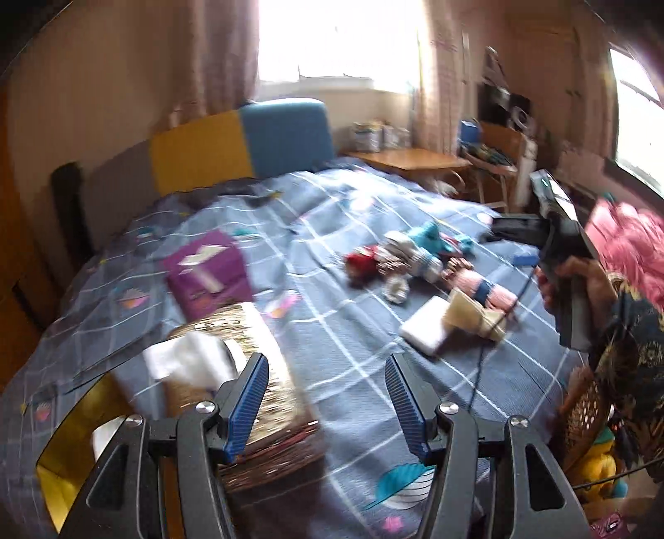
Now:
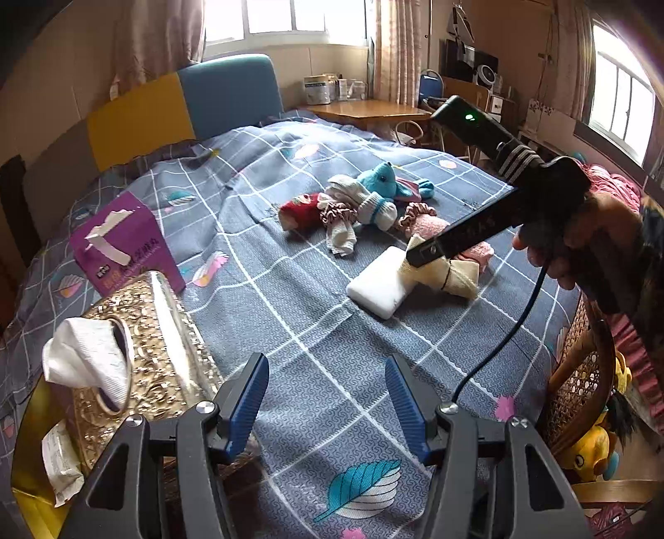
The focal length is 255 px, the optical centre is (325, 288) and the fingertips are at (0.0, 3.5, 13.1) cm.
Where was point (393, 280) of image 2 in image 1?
[436, 325]
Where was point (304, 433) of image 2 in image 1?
[361, 438]
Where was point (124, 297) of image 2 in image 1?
[224, 320]
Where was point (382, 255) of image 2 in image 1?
[427, 303]
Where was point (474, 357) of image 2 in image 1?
[497, 387]
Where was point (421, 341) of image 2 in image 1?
[456, 374]
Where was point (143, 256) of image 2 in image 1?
[231, 287]
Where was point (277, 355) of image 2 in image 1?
[342, 379]
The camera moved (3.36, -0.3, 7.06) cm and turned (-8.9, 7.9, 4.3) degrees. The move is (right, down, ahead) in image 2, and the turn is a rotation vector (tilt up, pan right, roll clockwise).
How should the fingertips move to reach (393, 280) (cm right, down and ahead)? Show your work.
Same point in image 1: (436, 325)
Lens distortion: small
Without the rotation = (436, 325) rotated by (8.9, -7.9, -4.3) degrees = (396, 278)
Shift in x = 396 - 393 = 3 px, too small to triangulate
Estimated depth ≈ 28.5 cm
Right of the camera = (x - centre x) × depth / focal length = (393 - 325) × 28.5 / 255 = 7.6 cm
Down from the camera = (y - centre y) × depth / focal length = (280 - 288) × 28.5 / 255 = -0.9 cm
Offset = (right, down, depth) - fingertips = (7.6, -0.9, 28.5) - (0.0, 3.5, 13.1) = (7.6, -4.4, 15.4) cm
Is that point where the fingertips would close? no
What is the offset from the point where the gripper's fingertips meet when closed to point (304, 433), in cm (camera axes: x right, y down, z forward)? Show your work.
Same point in image 1: (361, 438)
Lens distortion: too large to triangulate
Estimated depth ≈ 19.0 cm
Right of the camera ≈ -1.8 cm
Down from the camera ≈ 12.2 cm
Offset = (right, down, depth) - fingertips = (-1.8, 12.2, 19.0) - (0.0, 3.5, 13.1) = (-1.8, 8.7, 5.9) cm
Is that point where the fingertips would close? no
